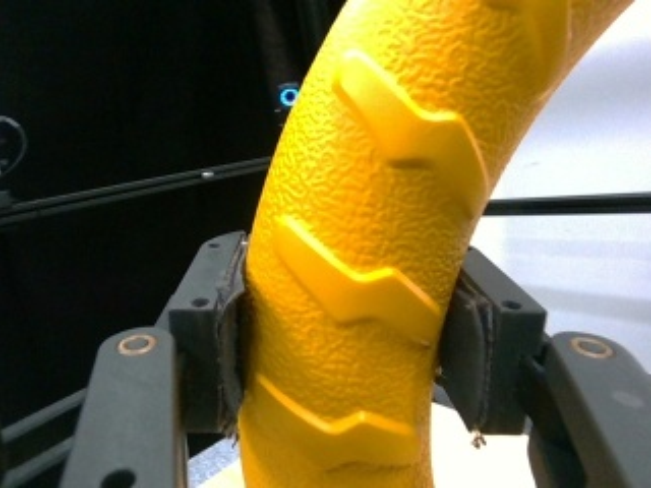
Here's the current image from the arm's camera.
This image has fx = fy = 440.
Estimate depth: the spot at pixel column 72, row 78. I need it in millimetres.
1104 mm
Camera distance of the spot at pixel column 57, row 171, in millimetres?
1094 mm
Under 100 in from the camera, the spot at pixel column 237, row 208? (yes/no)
Yes
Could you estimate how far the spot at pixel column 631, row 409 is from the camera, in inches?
2.3 in
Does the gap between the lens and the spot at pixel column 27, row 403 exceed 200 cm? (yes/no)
No
